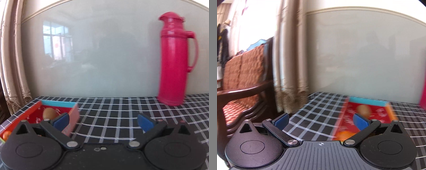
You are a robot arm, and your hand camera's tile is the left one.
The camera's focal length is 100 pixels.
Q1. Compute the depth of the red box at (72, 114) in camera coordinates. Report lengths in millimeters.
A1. Approx. 295 millimeters

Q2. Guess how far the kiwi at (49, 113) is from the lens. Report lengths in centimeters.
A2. Approx. 30.4 centimeters

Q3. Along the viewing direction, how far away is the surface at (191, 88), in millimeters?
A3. Approx. 436 millimeters

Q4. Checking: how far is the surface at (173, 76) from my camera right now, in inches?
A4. Approx. 13.6 inches

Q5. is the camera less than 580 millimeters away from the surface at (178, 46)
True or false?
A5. True

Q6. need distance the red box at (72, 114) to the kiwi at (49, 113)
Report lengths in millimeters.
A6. Approx. 88 millimeters

